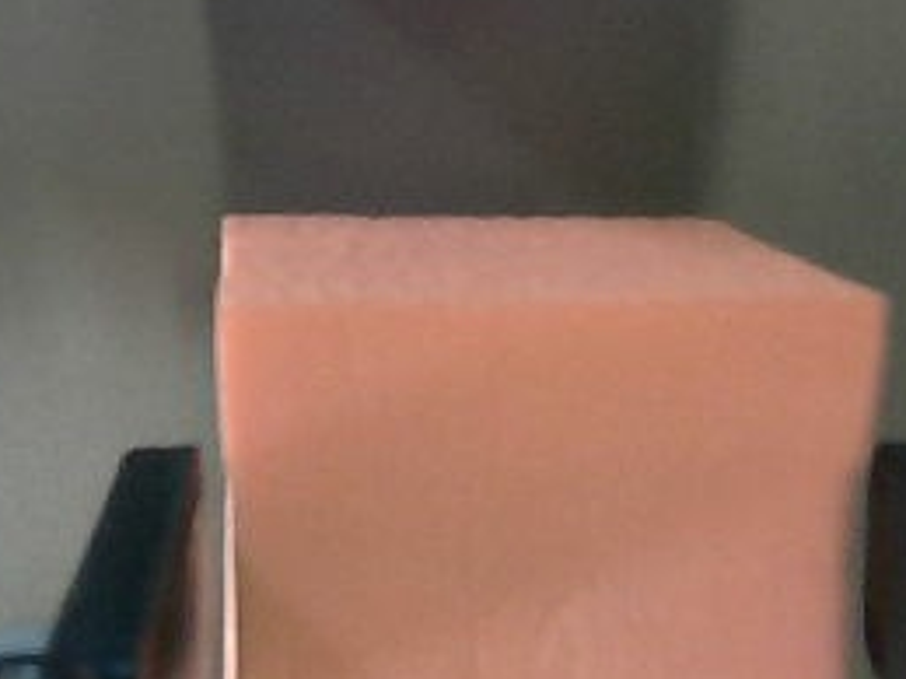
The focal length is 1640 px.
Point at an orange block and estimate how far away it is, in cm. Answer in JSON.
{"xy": [547, 453], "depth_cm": 14.7}
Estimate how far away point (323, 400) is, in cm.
14.4
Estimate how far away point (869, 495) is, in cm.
15.6
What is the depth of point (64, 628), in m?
0.121
